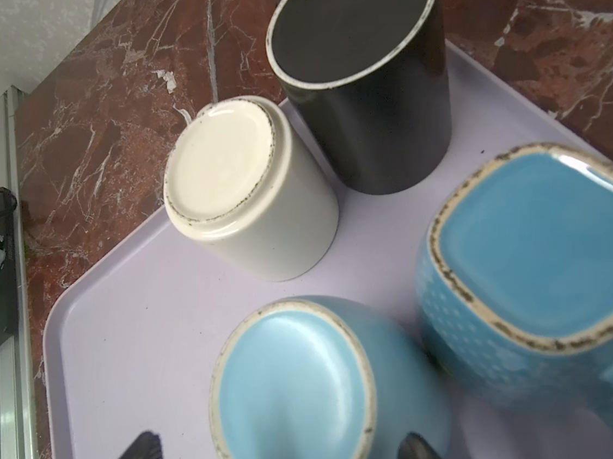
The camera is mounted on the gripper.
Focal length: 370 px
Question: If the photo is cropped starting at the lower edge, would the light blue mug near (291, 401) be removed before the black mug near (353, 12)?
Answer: yes

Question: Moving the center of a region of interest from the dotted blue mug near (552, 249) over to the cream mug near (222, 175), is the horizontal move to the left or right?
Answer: left

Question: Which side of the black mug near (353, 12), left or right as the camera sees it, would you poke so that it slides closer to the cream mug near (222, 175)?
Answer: right

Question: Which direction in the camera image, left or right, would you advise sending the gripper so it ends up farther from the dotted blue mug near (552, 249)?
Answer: left

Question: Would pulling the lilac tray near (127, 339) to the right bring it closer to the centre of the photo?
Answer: yes

